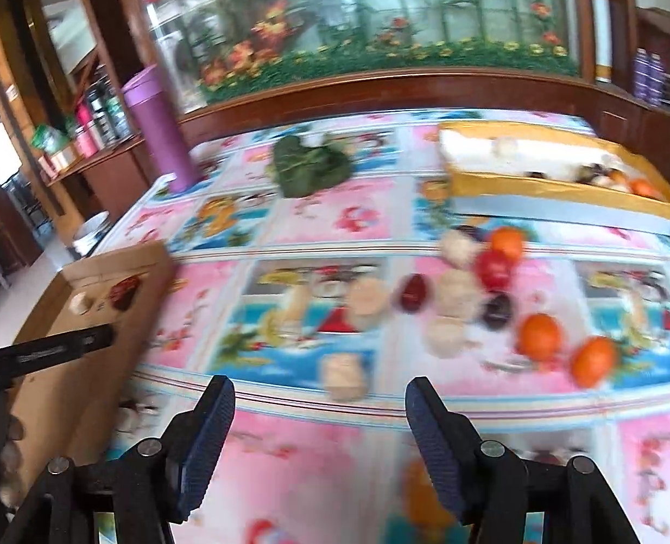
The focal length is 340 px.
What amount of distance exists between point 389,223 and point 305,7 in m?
1.167

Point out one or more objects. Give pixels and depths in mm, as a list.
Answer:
- yellow tray (557, 186): 245 mm

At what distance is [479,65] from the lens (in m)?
0.986

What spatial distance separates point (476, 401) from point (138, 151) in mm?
1592

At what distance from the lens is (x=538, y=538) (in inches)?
4.09

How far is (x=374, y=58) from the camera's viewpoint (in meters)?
1.069

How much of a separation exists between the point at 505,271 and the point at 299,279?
6.49 inches

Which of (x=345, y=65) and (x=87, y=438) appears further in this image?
(x=345, y=65)

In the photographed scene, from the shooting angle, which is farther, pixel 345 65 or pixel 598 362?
pixel 345 65

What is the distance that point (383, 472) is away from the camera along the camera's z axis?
0.155 m

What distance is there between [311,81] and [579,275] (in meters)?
1.190

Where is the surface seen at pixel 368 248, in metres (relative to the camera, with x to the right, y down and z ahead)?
(0.030, -0.021, 0.293)

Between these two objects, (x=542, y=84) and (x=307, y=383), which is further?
(x=542, y=84)

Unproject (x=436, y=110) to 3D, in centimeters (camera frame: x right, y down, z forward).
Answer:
(17.3, -27.4, 49.9)

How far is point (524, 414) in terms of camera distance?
0.159 metres

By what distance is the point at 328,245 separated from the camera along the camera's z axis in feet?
1.010

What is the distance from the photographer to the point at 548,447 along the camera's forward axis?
0.140 meters

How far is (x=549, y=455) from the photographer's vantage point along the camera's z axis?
0.137 meters
